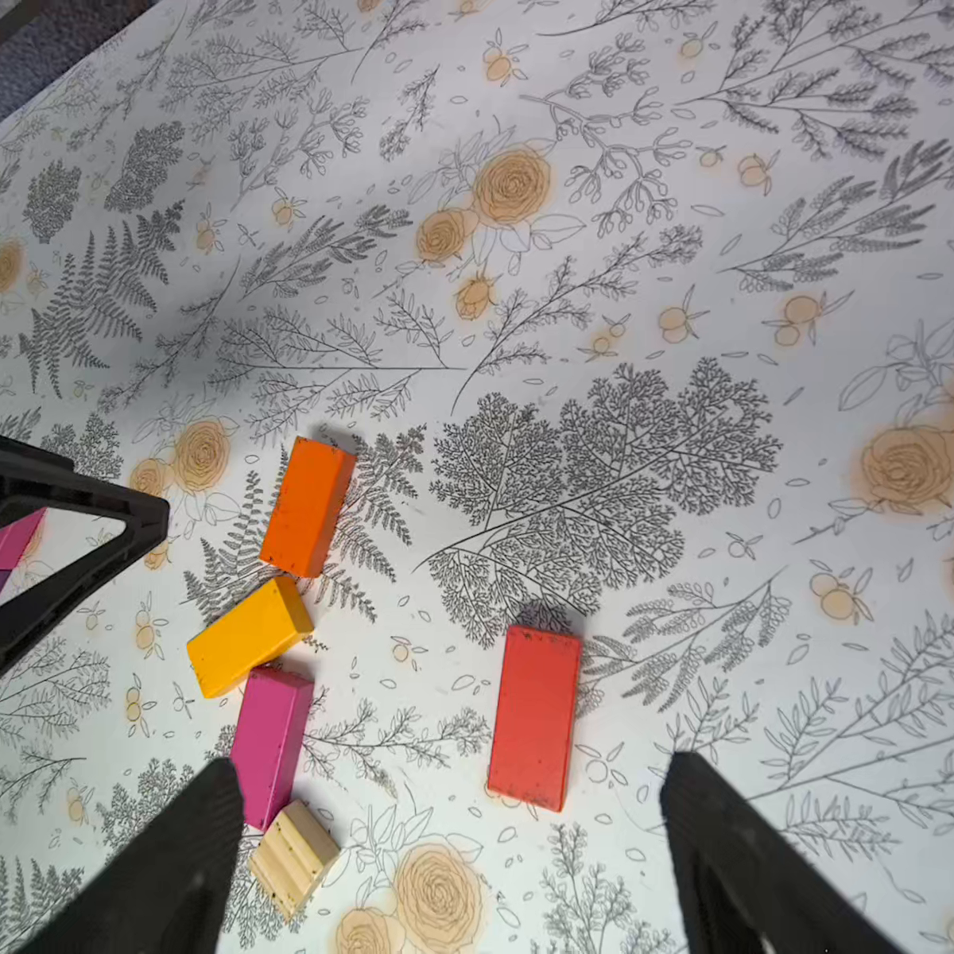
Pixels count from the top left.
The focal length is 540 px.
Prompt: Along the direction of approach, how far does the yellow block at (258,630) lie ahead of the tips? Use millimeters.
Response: 137 mm.

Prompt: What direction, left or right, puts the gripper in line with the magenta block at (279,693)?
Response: Left.

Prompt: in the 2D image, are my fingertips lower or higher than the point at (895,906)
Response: Higher.

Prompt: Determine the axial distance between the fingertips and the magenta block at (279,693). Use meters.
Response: 0.12 m.

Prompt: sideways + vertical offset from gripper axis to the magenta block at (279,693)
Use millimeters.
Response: Left 79 mm and down 105 mm.

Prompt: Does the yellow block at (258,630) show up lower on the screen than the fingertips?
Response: No.

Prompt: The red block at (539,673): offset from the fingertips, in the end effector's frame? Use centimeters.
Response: Right 3 cm, down 7 cm and forward 9 cm.

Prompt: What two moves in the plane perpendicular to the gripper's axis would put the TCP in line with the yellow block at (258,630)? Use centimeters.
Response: Left 9 cm and down 9 cm.

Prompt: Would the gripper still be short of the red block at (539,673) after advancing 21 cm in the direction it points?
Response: No.

